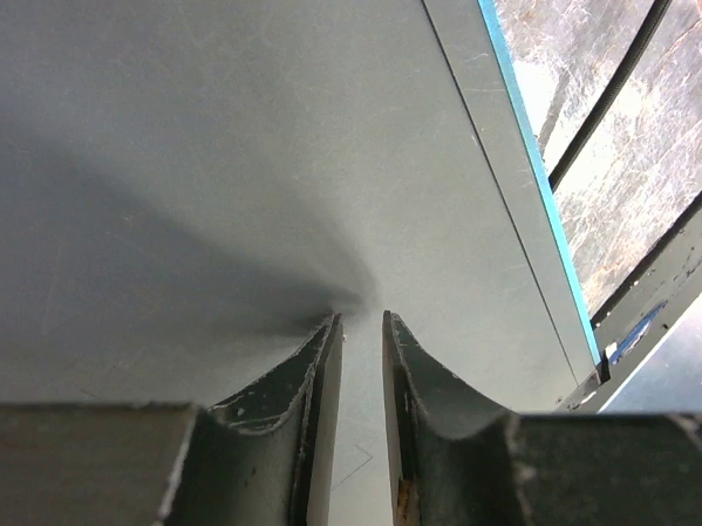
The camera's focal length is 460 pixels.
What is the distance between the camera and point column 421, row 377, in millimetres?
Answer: About 93 mm
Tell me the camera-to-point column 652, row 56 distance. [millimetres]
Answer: About 242 mm
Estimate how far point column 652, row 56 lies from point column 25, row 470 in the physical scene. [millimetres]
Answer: About 307 mm
